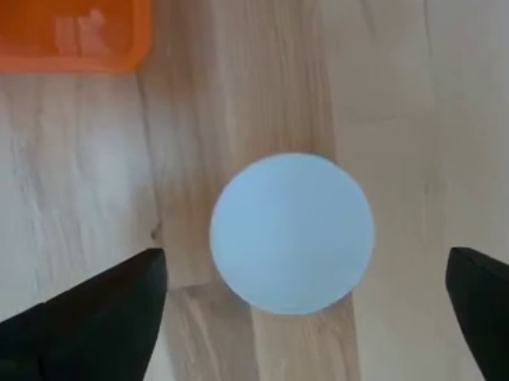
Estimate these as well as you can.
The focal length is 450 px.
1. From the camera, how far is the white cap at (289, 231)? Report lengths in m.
0.123
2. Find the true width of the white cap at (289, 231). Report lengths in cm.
4.5
